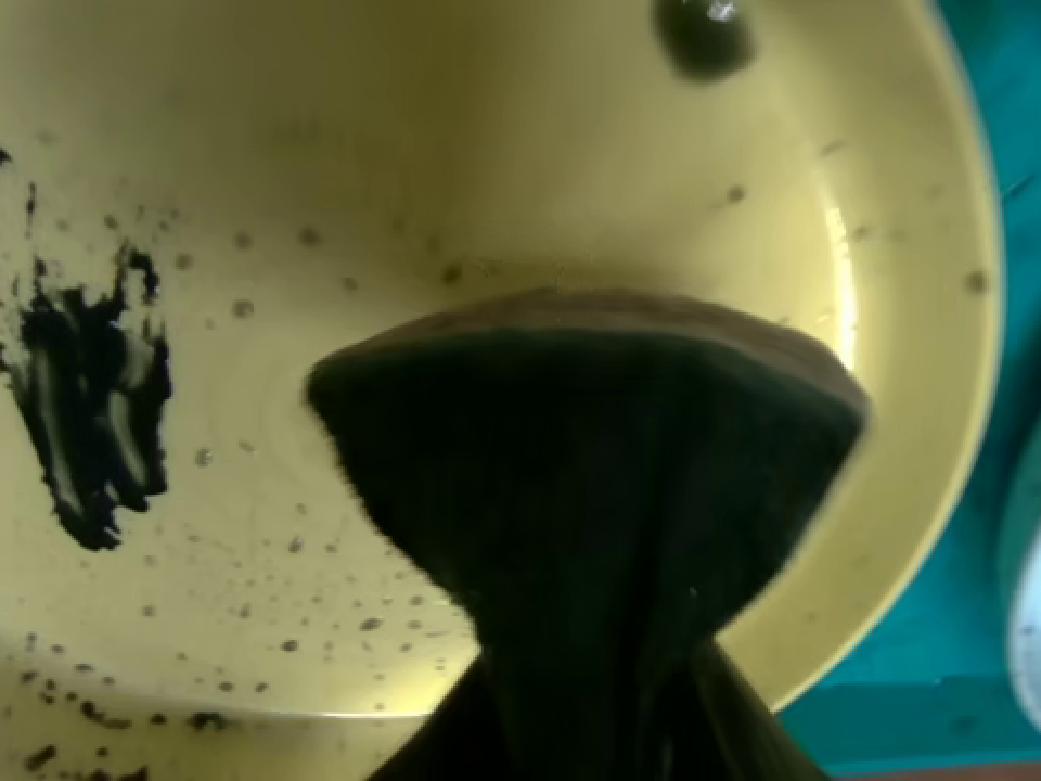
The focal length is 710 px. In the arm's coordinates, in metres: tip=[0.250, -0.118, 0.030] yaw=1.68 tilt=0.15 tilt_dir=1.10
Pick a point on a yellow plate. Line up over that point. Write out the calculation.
Yellow plate: at (450, 176)
Going straight down, the gripper lands at: (574, 484)
Offset right in the picture ≈ -0.017 m
Offset up in the picture ≈ 0.054 m
Picture right, in the arm's axes = (cos(yaw), sin(yaw)) = (cos(1.68), sin(1.68)) = (-0.109, 0.994)
Picture up, in the arm's axes = (-sin(yaw), cos(yaw)) = (-0.994, -0.109)
Move = offset right · picture right + offset up · picture up = -0.017 · (-0.109, 0.994) + 0.054 · (-0.994, -0.109) = (-0.052, -0.023) m
Target = tip + move = (0.250, -0.118) + (-0.052, -0.023) = (0.198, -0.141) m
Distance to move = √((-0.052)² + (-0.023)²) = 0.057 m
Lined up to begin with (within 0.02 m)? 0.057 ≥ 0.02, so no
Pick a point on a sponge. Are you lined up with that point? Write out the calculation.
Sponge: at (590, 489)
Going straight down, the gripper lands at: (574, 484)
Offset right in the picture ≈ -0.002 m
Offset up in the picture ≈ 0.030 m
Picture right, in the arm's axes = (cos(yaw), sin(yaw)) = (cos(1.68), sin(1.68)) = (-0.109, 0.994)
Picture up, in the arm's axes = (-sin(yaw), cos(yaw)) = (-0.994, -0.109)
Move = offset right · picture right + offset up · picture up = -0.002 · (-0.109, 0.994) + 0.030 · (-0.994, -0.109) = (-0.030, -0.005) m
Target = tip + move = (0.250, -0.118) + (-0.030, -0.005) = (0.220, -0.123) m
Distance to move = √((-0.030)² + (-0.005)²) = 0.030 m
Lined up (within 0.02 m)? 0.030 ≥ 0.02, so no
